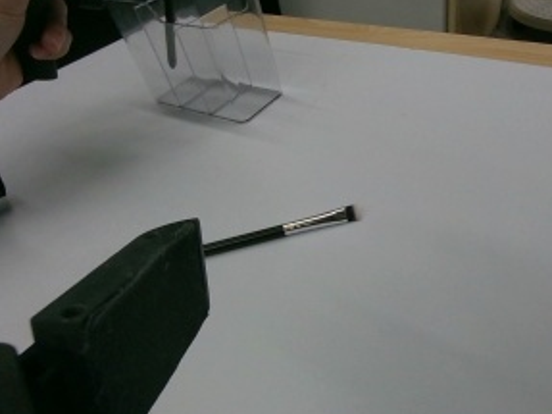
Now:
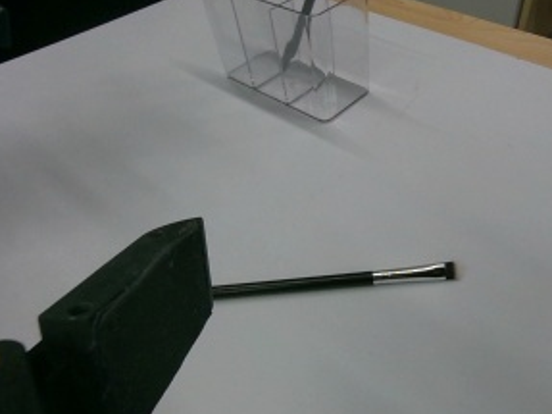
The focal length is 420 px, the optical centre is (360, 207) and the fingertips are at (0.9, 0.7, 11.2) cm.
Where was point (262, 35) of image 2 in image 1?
[183, 65]
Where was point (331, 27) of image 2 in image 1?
[240, 49]
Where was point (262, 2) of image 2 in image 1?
[173, 32]
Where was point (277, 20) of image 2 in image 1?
[191, 49]
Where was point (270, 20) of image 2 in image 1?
[183, 50]
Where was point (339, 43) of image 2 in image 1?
[250, 60]
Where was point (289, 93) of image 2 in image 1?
[211, 105]
